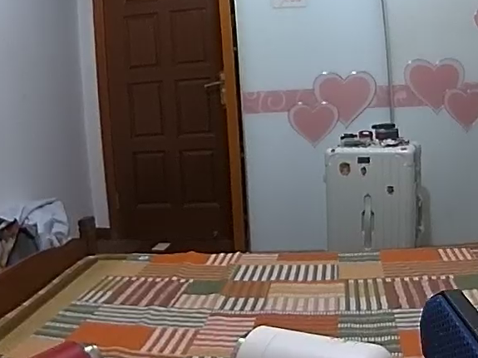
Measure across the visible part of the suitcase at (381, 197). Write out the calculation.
Physical size ≈ 36.8 cm
Opposite edges: (325, 199), (419, 196)
Size in the image = √((419 - 325)² + (199 - 196)²) = 94 px
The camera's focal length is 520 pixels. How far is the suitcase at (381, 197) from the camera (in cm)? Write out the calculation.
Depth = focal length × physical size / size in the image = 520 × 36.8 / 94 = 203.6 cm
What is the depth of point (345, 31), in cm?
223.1
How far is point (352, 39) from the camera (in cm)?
222.6
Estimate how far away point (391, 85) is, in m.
2.205
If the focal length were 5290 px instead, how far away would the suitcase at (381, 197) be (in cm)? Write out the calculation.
Depth = focal length × physical size / size in the image = 5290 × 36.8 / 94 = 2071.0 cm
